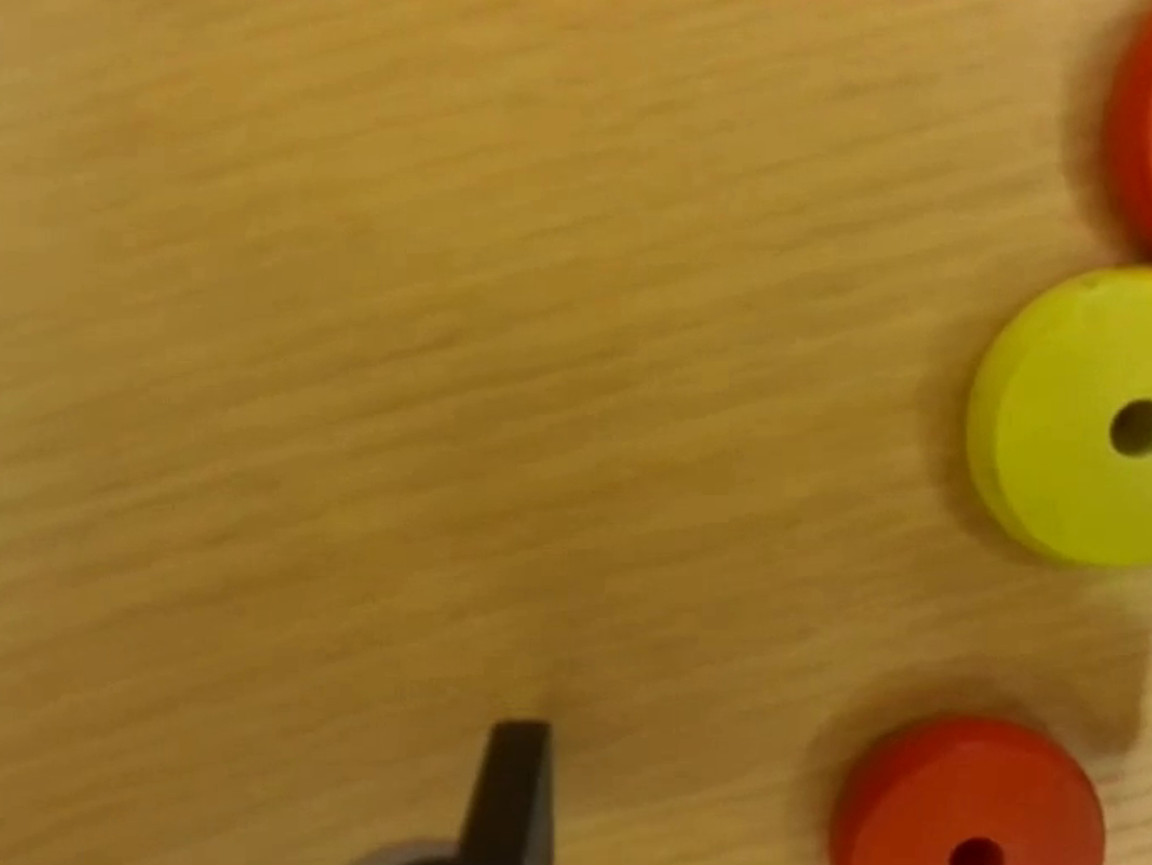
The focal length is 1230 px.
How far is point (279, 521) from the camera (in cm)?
15.4
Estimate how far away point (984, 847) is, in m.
0.17
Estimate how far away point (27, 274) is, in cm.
14.1
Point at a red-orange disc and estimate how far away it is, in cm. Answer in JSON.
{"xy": [961, 815], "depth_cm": 16.4}
